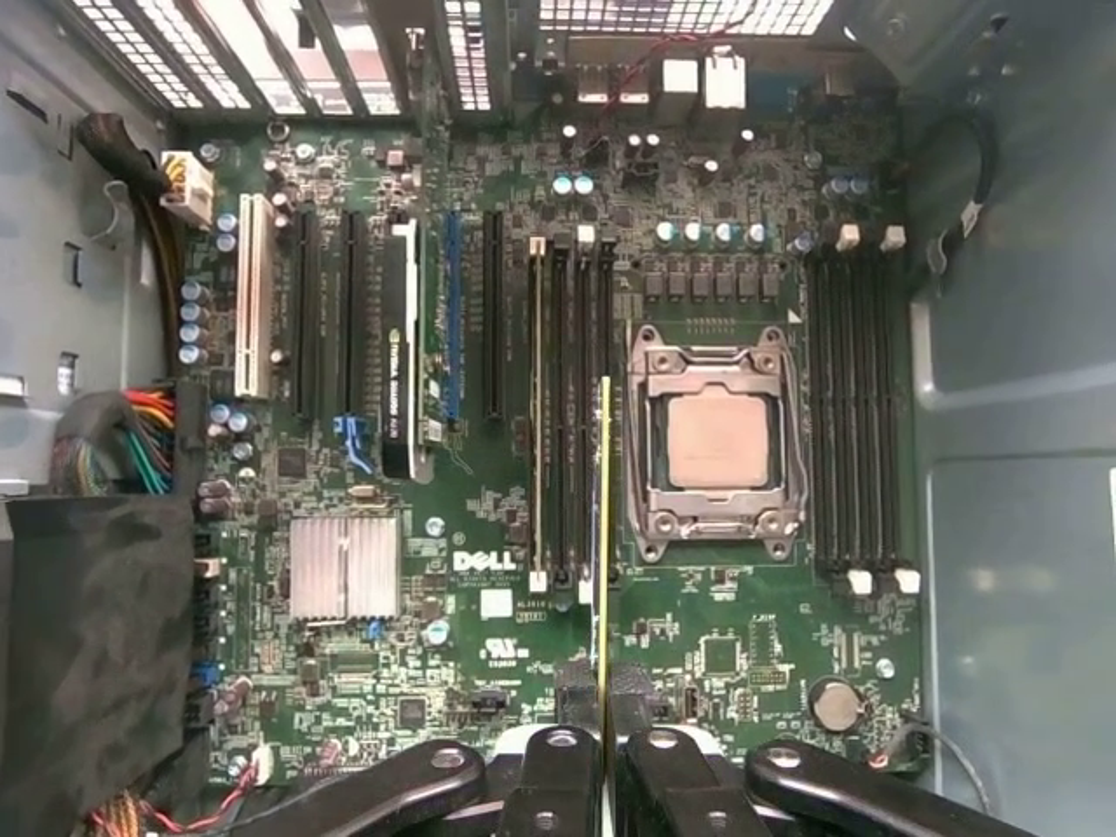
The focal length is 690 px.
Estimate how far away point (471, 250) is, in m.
0.305
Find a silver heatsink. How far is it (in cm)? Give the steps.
Position in the image: (342, 557)
Opposite edges: (292, 567), (398, 567)
Span in pixels = 398 - 292 = 106 px
Physical span ≈ 4.3 cm
Distance from the camera = focal length * physical span / span in pixels = 690 * 4.3 / 106 = 28.0 cm
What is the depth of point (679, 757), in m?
0.112
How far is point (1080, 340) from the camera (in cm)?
21.9
